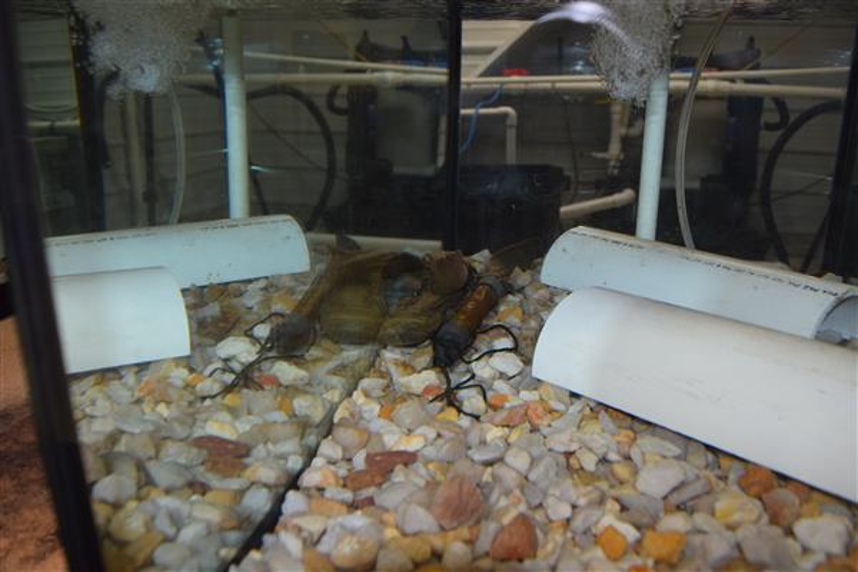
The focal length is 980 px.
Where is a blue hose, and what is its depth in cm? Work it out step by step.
Position in the image: (475, 116)
Edges: (459, 153), (501, 85)
Size in pixels = sqrt((501 - 459)**2 + (153 - 85)**2) = 80 px
Real size ~ 15.1 cm
Distance from the camera = focal length * real size / size in pixels = 980 * 15.1 / 80 = 185.0 cm
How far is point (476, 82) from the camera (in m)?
1.85
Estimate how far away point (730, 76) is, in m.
1.72
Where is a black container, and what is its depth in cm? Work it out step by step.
Position in the image: (508, 205)
Edges: (459, 219), (568, 185)
Size in pixels = sqrt((568 - 459)**2 + (219 - 185)**2) = 114 px
Real size ~ 19.6 cm
Distance from the camera = focal length * real size / size in pixels = 980 * 19.6 / 114 = 168.5 cm
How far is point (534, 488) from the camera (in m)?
1.05
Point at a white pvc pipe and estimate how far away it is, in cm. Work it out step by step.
Position in the image: (519, 83)
Edges: (182, 77), (840, 89)
Size in pixels = sqrt((840 - 182)**2 + (89 - 77)**2) = 658 px
Real size ~ 122.6 cm
Distance from the camera = focal length * real size / size in pixels = 980 * 122.6 / 658 = 182.6 cm
